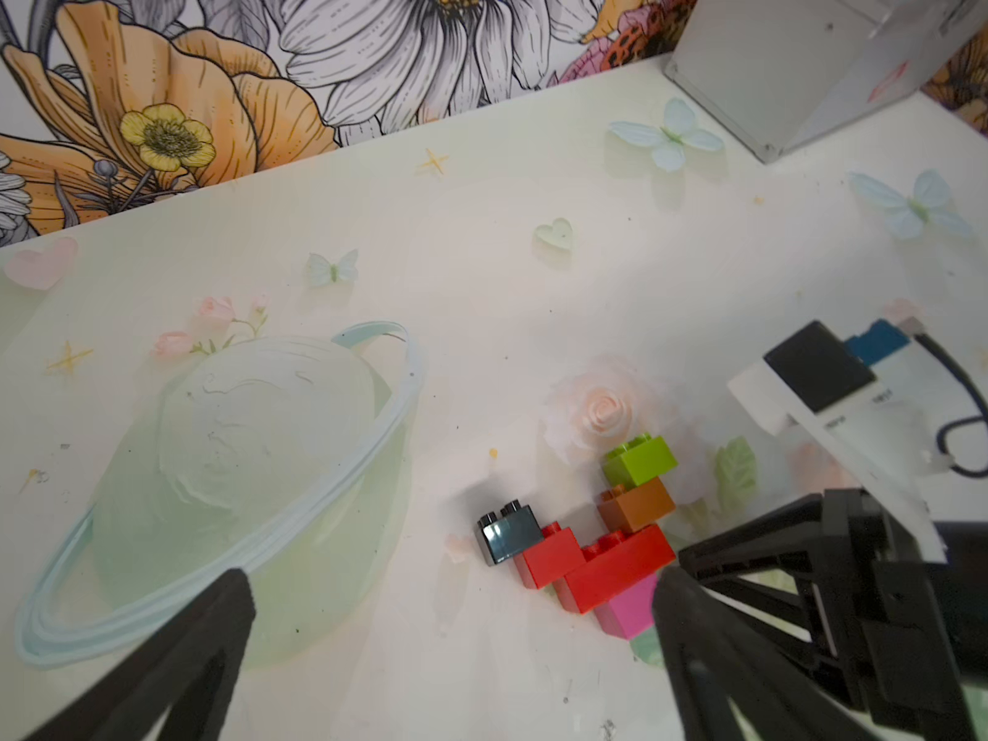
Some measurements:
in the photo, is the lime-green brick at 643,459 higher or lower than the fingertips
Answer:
higher
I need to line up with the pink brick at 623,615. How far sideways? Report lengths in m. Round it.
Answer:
right: 0.09 metres
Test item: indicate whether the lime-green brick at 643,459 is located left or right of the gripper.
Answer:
right
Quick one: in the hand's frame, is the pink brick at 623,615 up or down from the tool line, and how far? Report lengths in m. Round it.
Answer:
down: 0.13 metres
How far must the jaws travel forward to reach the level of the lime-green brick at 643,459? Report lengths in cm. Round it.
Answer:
14 centimetres
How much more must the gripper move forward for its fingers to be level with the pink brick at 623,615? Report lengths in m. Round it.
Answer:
0.08 metres
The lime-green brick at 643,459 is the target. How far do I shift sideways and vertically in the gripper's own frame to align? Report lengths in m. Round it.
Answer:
right: 0.12 metres / down: 0.08 metres
